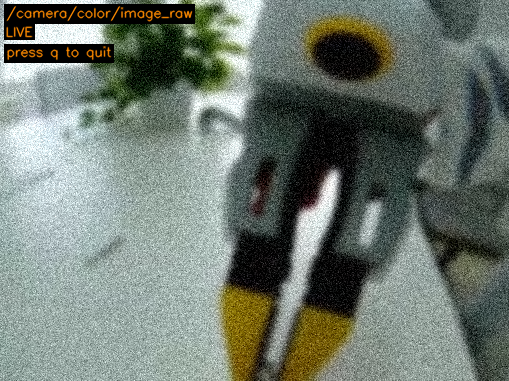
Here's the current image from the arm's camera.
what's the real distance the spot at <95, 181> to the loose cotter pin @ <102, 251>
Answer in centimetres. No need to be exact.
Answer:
21
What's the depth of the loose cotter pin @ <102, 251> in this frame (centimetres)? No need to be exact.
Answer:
29
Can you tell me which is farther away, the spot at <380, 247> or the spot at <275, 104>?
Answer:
spot at <275, 104>
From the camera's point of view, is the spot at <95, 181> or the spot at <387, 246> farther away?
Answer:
spot at <95, 181>
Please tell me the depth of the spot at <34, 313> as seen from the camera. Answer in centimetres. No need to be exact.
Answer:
20
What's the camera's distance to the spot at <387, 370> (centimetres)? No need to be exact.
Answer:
19
